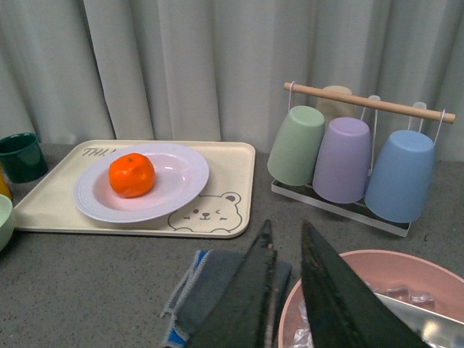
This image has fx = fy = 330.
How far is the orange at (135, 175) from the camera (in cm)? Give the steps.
True size ≈ 7.3 cm
Endpoints: (108, 175), (154, 175)
Apparent size = 154 − 108 = 46 px
Distance = focal length × true size / apparent size = 330 × 7.3 / 46 = 52.4 cm
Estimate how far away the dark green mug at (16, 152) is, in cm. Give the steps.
True size ≈ 9.1 cm
Endpoints: (11, 136), (26, 181)
Apparent size = √((26 − 11)² + (181 − 136)²) = 47 px
Distance = focal length × true size / apparent size = 330 × 9.1 / 47 = 63.9 cm
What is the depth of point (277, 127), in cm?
66.5
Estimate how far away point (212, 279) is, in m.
0.401
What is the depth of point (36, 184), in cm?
60.9
